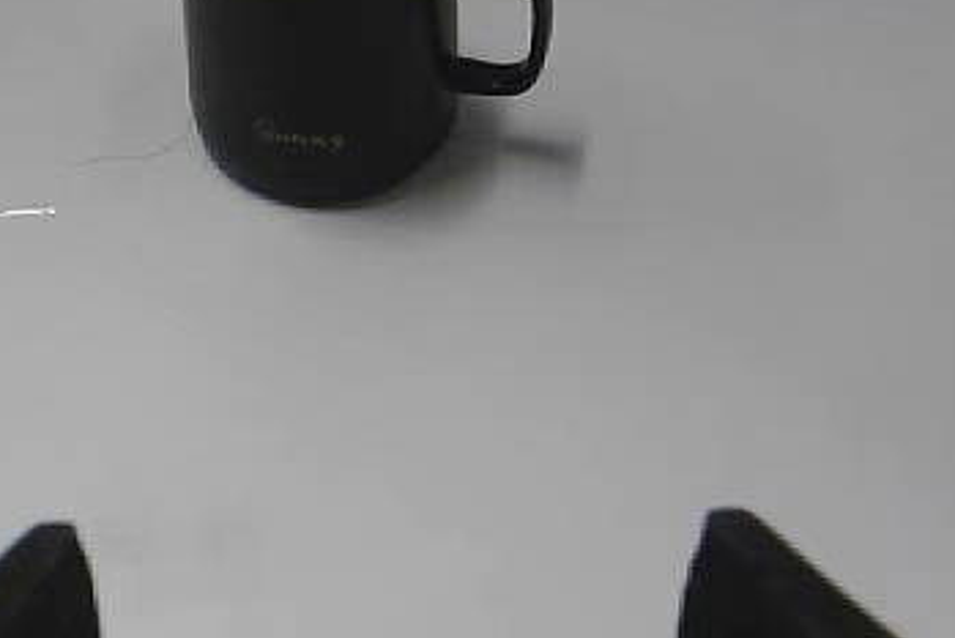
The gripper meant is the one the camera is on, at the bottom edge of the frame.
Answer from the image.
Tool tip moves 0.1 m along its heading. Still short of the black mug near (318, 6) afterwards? Yep
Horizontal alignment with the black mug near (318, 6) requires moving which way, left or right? Left
